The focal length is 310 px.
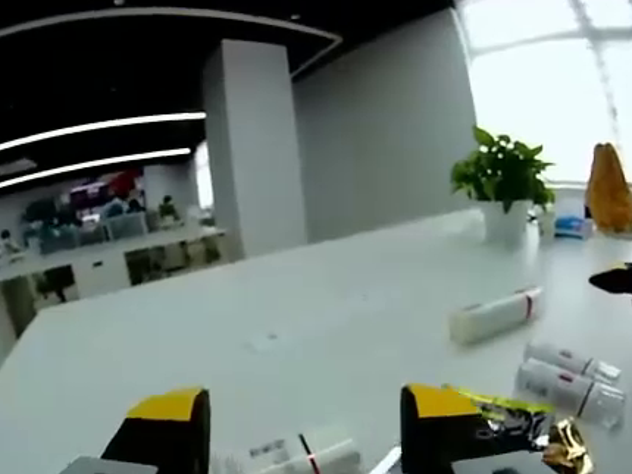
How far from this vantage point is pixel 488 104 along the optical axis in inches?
85.44

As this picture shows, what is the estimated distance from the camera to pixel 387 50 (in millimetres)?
2758

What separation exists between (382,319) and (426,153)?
258.7cm

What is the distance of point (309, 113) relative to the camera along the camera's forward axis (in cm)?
394.2

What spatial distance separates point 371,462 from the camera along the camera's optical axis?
0.635 ft

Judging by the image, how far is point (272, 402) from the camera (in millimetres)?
286

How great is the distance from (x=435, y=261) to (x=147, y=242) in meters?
2.272

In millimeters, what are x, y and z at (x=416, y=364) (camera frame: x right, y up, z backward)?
(119, -147, -329)

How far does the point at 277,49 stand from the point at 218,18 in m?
0.811

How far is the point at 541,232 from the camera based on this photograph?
845 mm

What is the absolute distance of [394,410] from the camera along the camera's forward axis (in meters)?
0.255

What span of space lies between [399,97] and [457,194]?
1120 millimetres

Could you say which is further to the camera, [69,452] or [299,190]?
[299,190]

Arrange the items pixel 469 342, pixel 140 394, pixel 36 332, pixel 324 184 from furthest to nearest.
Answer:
pixel 324 184 → pixel 36 332 → pixel 469 342 → pixel 140 394

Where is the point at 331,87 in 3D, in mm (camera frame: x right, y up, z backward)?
(208, 1840, -3522)

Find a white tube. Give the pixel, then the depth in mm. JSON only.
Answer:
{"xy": [282, 462], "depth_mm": 178}

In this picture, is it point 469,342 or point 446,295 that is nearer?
point 469,342

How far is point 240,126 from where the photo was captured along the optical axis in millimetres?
2761

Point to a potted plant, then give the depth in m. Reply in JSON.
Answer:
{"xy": [503, 172], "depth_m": 0.850}

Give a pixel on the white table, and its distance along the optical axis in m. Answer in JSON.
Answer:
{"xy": [253, 333], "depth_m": 0.460}
